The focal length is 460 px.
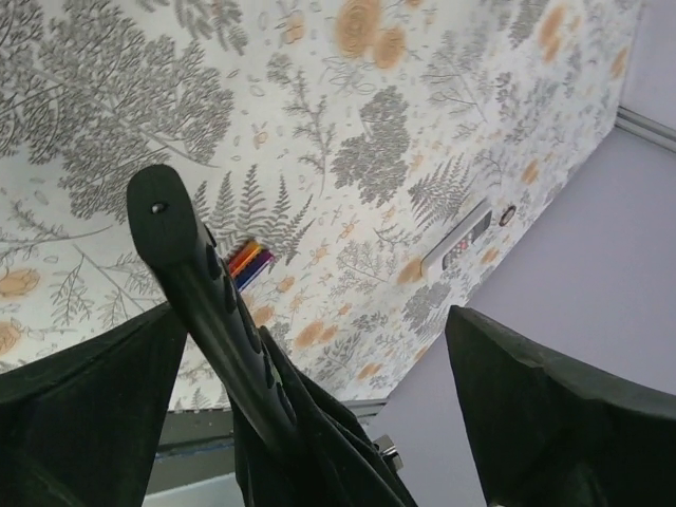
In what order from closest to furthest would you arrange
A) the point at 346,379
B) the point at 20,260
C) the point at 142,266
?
the point at 20,260
the point at 142,266
the point at 346,379

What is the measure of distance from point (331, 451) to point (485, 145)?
46.7cm

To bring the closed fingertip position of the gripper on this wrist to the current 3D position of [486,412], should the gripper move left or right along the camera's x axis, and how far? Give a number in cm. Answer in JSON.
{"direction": "right", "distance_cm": 4.4}

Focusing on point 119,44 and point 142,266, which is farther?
point 142,266

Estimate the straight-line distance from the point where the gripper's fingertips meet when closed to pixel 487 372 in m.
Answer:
0.06

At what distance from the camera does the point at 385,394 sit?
0.93m

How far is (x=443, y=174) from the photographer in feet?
1.66

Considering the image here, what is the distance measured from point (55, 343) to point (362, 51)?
272 mm

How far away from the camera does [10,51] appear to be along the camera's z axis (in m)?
0.17

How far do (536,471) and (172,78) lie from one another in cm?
22.5

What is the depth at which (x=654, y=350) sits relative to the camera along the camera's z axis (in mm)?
804

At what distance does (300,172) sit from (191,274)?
0.26m

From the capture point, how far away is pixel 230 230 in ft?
1.06

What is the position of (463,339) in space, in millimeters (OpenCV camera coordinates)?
(37, 25, 134)

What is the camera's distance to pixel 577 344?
855 millimetres

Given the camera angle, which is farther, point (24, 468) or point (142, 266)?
point (142, 266)

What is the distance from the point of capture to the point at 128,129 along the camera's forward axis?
225 mm

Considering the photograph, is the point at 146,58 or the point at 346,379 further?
the point at 346,379

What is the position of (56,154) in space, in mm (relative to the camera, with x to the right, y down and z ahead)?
(-132, -46, 208)

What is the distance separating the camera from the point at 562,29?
0.50 m

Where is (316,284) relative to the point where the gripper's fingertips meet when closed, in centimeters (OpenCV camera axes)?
(-1.5, 1.1, 30.7)

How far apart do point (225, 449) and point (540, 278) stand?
26.79 inches

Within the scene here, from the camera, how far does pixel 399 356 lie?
826 millimetres

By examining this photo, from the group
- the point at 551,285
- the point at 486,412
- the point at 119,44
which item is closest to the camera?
the point at 486,412

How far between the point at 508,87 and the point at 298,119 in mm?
291

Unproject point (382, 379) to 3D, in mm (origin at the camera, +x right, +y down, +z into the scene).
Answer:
(82, 234, 842)

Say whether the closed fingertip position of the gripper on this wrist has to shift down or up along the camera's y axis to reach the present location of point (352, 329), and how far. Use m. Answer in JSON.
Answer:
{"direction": "down", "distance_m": 0.078}
